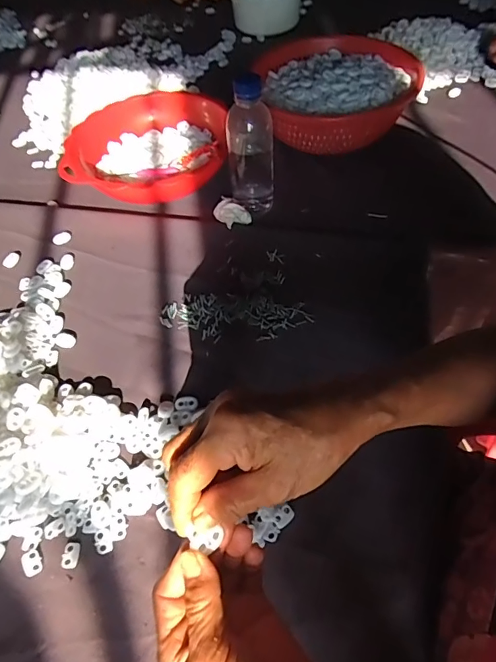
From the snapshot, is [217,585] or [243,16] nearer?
[217,585]

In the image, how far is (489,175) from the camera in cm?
64.4

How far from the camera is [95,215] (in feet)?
2.06

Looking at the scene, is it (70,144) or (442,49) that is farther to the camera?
(442,49)

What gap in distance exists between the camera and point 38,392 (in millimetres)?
450

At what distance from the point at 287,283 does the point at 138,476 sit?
26.6cm

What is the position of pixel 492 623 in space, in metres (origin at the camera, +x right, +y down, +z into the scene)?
(0.150, 0.179, 0.279)

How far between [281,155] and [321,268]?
9.22 inches

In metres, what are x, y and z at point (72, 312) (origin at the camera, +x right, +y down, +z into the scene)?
(-0.204, -0.021, 0.532)

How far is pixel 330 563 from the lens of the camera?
0.36 m

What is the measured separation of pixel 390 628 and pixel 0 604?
29.7 centimetres

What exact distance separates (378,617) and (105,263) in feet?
1.55

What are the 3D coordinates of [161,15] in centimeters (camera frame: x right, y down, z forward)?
(-22.6, -82.9, 118.4)

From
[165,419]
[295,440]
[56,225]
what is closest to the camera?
[295,440]

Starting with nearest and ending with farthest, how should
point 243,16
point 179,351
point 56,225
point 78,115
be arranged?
point 179,351 → point 56,225 → point 78,115 → point 243,16

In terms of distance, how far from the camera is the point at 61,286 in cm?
55.3

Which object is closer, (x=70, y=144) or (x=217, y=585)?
(x=217, y=585)

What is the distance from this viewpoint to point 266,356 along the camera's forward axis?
477 millimetres

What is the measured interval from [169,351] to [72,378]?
4.10 inches

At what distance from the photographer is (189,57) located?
3.064 feet

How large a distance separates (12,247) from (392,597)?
1.922ft

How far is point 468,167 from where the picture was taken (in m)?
0.66

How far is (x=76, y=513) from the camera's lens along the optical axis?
393 mm
